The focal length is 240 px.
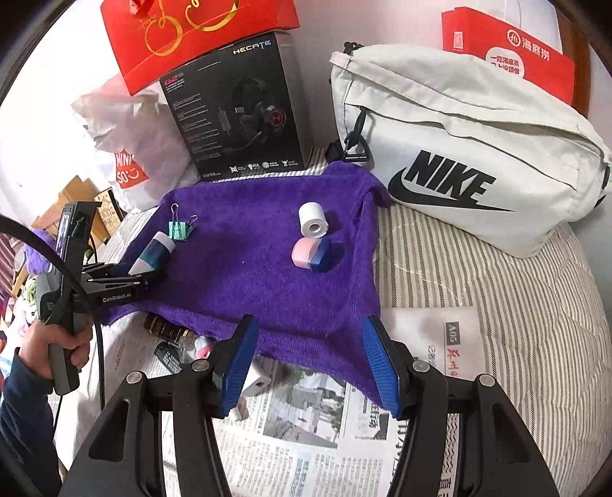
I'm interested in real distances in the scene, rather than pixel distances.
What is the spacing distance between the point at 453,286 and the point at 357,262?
0.335ft

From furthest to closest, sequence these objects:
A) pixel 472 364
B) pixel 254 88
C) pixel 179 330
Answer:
1. pixel 254 88
2. pixel 179 330
3. pixel 472 364

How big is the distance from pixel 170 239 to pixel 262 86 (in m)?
0.25

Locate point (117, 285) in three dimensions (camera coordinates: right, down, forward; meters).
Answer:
(-0.197, 0.026, 0.179)

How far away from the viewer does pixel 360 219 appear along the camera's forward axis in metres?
0.23

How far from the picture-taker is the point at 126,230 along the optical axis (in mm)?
383

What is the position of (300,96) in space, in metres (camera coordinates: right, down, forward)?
(-0.018, -0.267, 0.316)

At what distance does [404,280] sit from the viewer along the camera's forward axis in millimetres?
216

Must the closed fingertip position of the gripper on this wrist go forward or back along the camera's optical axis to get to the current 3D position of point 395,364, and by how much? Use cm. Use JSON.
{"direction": "back", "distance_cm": 5.4}

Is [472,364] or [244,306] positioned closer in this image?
[472,364]

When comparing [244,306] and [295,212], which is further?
[295,212]

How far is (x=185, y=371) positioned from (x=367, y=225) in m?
0.20

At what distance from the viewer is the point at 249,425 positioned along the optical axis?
15.4cm

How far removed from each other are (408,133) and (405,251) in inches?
4.90

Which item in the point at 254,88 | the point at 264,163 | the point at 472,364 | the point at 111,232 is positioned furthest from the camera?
the point at 111,232

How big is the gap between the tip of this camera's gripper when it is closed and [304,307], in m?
0.08

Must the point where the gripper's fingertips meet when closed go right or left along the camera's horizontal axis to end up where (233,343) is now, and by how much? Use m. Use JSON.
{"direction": "left", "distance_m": 0.033}

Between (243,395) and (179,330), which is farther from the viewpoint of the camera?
(179,330)

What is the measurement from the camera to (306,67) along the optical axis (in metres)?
0.30

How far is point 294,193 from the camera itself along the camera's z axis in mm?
296

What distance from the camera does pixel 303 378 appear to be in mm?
176

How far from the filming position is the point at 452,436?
0.383 ft

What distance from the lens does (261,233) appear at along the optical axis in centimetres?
28.2

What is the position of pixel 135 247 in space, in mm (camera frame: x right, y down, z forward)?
(-264, -18, 281)

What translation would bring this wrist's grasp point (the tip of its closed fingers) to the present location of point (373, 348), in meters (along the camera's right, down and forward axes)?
(0.026, 0.002, -0.033)

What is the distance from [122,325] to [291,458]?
0.884 ft

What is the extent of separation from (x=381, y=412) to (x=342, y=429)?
32mm
